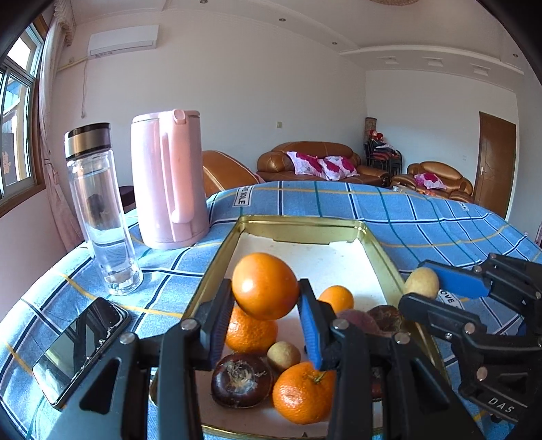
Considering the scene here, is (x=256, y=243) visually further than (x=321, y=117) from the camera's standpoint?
No

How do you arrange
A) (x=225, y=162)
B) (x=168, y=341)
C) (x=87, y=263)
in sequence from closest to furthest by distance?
(x=168, y=341) → (x=87, y=263) → (x=225, y=162)

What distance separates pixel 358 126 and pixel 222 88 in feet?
9.787

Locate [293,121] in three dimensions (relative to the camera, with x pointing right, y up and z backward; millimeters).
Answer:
(345, 1490, -2900)

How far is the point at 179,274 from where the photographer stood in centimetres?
26.2

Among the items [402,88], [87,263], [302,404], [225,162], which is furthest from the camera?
[402,88]

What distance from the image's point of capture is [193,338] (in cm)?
6.9

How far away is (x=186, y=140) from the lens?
0.770 ft

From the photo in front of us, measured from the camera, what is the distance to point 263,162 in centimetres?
264.8

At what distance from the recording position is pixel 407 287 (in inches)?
4.07

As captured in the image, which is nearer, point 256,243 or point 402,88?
point 256,243

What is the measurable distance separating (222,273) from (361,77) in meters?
5.006

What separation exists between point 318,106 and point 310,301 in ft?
11.974

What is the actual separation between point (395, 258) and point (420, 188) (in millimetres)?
3193

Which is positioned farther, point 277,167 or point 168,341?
point 277,167

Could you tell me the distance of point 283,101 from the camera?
106.11 inches

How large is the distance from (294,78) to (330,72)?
3.173 feet

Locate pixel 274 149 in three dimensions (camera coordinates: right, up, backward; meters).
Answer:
(0.051, 0.998, -2.827)

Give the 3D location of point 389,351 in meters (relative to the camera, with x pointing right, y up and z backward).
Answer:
(0.046, -0.050, -0.059)

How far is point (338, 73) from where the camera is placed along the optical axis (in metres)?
3.106

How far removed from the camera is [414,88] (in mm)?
2856

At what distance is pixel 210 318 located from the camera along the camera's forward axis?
0.079 meters

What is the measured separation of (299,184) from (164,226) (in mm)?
295
